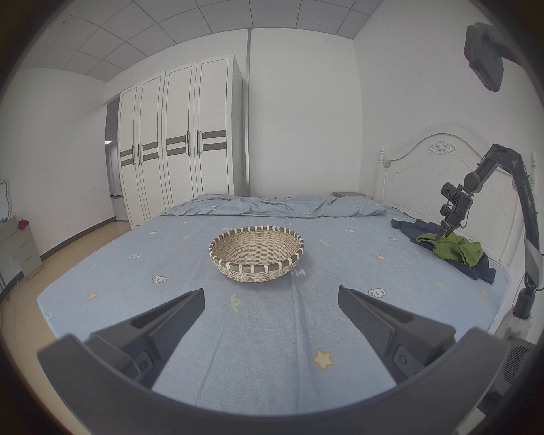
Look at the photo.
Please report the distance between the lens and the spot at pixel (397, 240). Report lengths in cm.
approximately 56.8 centimetres

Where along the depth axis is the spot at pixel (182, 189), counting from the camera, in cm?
approximately 139.2 centimetres

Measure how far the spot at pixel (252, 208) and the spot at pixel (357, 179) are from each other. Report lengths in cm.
approximately 170.6 centimetres

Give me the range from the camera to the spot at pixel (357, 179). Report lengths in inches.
approximately 73.9 inches

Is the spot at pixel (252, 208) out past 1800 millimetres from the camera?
no

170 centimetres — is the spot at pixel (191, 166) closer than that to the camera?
yes

